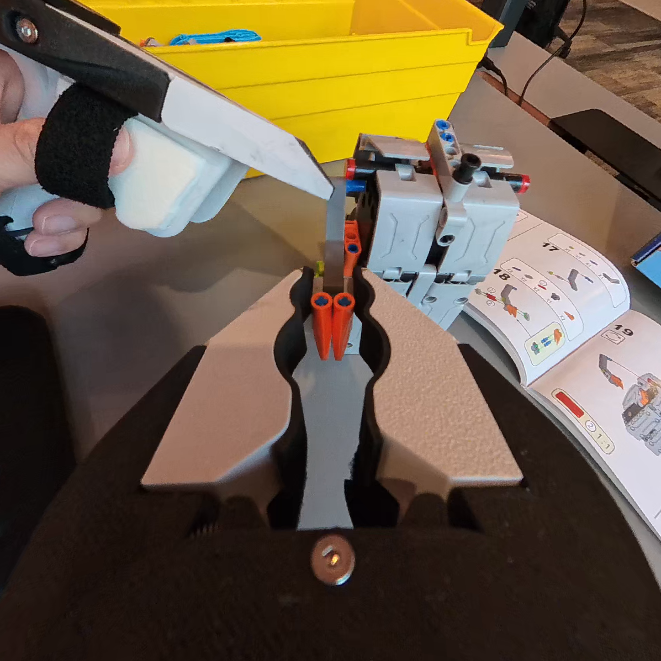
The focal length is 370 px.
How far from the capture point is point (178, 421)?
0.077 m

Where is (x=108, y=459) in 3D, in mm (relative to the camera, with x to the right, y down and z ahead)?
(-41, 23, 71)

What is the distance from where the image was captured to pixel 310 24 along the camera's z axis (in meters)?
0.377

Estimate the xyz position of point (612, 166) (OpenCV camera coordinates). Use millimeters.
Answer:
(303, -180, 375)

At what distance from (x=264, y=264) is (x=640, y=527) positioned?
25.8 cm

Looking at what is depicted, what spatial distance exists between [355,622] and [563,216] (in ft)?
1.205

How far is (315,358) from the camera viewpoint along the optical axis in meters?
0.220

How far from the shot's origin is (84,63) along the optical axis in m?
0.104

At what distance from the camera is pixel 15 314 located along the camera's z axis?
193 millimetres

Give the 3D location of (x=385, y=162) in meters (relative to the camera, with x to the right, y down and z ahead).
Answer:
(0.022, -0.069, 0.143)

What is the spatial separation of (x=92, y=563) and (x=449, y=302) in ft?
0.520

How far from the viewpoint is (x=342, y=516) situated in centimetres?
18.1

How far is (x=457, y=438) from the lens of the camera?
72 millimetres

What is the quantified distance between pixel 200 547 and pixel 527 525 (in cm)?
4.9

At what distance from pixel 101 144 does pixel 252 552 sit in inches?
5.23

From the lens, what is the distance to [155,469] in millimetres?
69

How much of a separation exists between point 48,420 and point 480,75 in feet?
1.833

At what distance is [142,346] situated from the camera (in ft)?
0.687
